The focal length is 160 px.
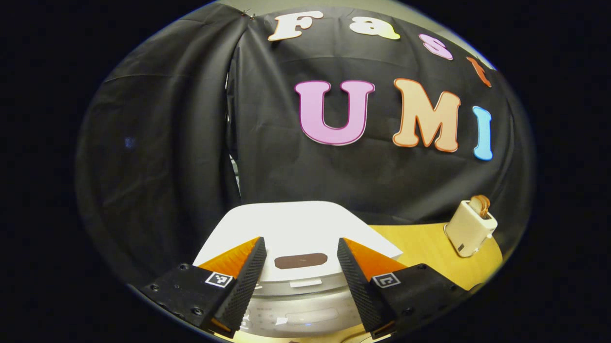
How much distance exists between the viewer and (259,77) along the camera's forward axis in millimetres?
553

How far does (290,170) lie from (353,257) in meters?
0.593

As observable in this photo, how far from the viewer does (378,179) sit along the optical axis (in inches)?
23.21

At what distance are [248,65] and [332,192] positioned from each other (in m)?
0.768

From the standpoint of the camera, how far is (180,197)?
41.5 cm

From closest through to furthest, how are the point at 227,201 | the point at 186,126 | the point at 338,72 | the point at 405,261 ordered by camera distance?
the point at 405,261 < the point at 186,126 < the point at 338,72 < the point at 227,201

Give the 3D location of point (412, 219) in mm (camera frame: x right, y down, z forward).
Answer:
(515, 259, 587)

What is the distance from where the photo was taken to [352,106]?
1.722 ft

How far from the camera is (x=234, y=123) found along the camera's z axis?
1.952 feet

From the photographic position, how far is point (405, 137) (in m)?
0.495

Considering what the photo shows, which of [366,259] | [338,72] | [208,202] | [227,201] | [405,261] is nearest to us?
[366,259]

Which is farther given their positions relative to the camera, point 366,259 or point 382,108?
point 382,108

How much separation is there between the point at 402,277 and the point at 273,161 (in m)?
0.662

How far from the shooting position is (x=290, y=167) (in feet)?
2.235

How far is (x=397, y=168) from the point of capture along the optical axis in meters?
0.549

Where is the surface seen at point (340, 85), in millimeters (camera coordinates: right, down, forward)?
(136, -379, 508)

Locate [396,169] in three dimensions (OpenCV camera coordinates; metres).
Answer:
(0.367, -0.011, 0.551)

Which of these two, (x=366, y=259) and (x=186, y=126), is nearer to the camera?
(x=366, y=259)

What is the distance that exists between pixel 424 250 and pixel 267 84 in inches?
37.60

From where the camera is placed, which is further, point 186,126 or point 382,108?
point 382,108

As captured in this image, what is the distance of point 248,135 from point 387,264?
661 mm

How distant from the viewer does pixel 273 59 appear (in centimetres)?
53.2

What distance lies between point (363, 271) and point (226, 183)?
26.90 inches
